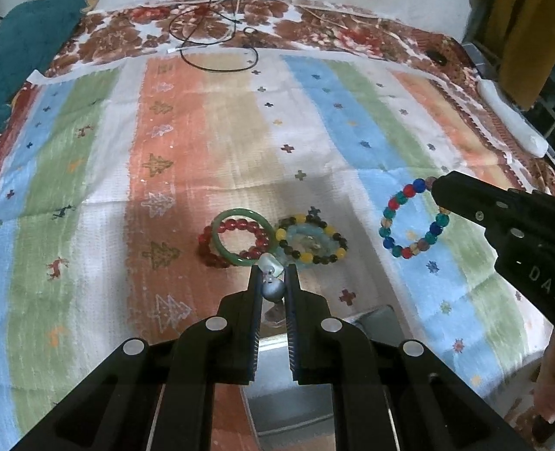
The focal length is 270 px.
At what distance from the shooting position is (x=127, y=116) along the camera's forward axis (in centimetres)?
36.3

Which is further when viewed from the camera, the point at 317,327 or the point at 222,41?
the point at 222,41

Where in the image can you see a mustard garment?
[537,11]

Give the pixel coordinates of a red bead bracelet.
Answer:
[210,249]

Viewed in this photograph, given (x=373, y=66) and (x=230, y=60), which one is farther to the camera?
(x=373, y=66)

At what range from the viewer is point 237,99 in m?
0.428

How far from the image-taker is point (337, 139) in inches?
16.32

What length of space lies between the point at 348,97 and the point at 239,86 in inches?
9.02

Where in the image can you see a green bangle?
[242, 239]

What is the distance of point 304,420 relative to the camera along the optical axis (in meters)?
0.204

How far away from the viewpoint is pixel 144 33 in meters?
0.516

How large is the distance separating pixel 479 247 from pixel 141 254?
49.4 centimetres

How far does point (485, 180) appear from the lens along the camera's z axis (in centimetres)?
46.0

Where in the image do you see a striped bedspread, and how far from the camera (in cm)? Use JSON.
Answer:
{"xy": [198, 130], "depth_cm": 37.3}

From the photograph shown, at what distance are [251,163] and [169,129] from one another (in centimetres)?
14.3

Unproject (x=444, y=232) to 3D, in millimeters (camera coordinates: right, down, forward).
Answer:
(260, 14, 357)

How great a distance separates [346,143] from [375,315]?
293 millimetres

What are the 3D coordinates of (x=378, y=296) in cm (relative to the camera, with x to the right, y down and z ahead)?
(11.7, 8.3, 28.5)

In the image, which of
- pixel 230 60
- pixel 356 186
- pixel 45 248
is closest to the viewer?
pixel 45 248

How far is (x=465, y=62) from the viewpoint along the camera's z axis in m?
0.768

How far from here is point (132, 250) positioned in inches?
10.22
